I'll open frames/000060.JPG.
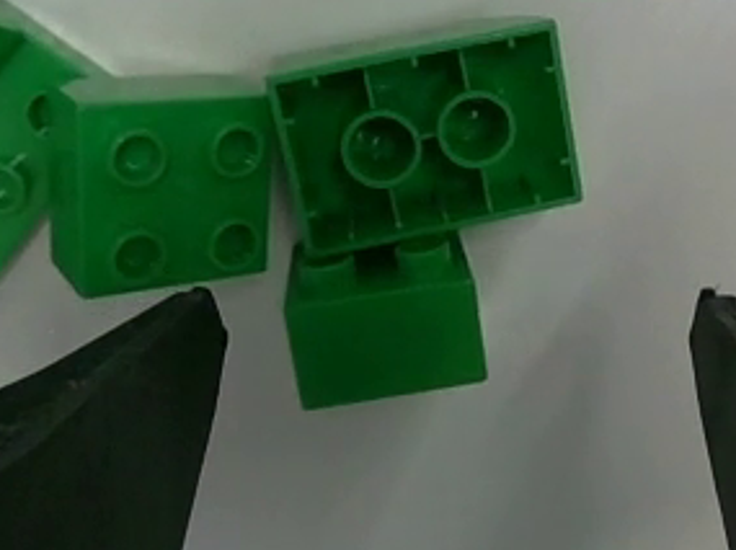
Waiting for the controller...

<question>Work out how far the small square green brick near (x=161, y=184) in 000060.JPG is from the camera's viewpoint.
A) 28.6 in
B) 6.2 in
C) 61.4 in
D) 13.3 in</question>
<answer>B</answer>
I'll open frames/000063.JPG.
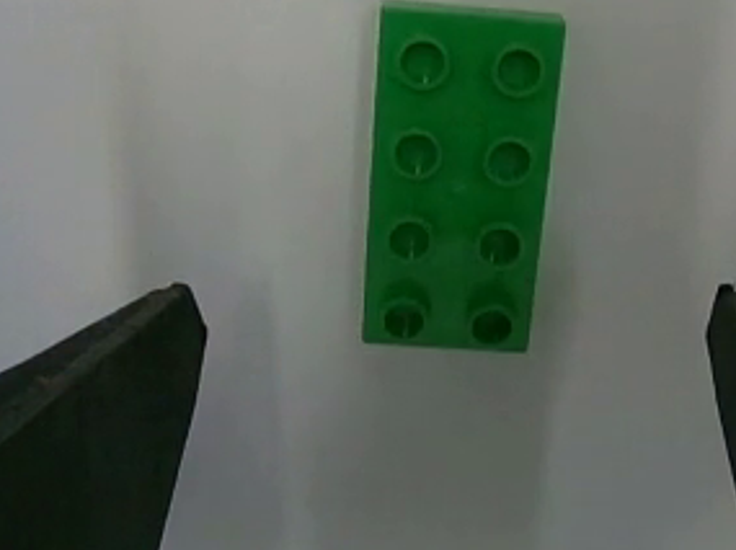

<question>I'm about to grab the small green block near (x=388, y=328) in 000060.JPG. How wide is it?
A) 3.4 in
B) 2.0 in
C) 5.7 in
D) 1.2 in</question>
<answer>D</answer>
